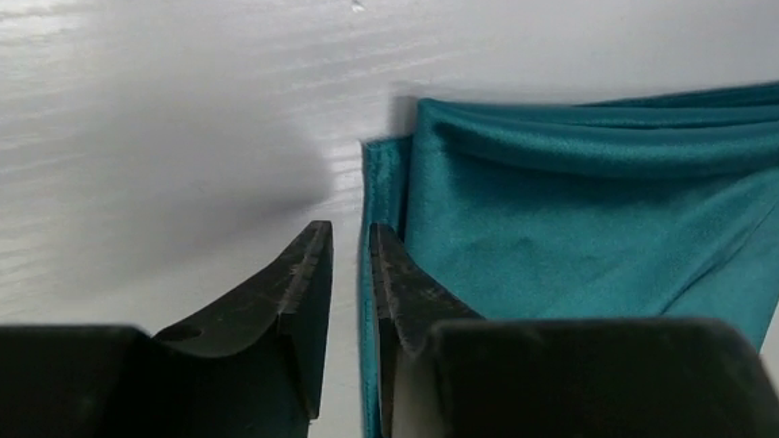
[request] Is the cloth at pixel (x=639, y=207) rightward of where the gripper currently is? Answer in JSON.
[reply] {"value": true}
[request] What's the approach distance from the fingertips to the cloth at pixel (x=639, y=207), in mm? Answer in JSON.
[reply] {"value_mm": 45}
